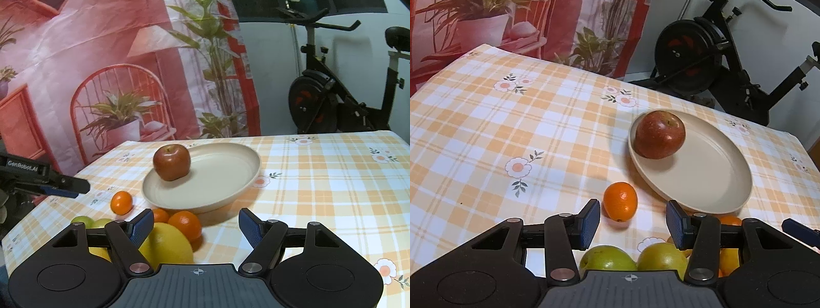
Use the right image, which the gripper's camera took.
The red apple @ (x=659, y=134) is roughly 6.5 cm across.
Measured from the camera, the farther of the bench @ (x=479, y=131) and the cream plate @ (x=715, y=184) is the cream plate.
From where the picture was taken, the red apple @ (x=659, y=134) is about 28.0 cm away.
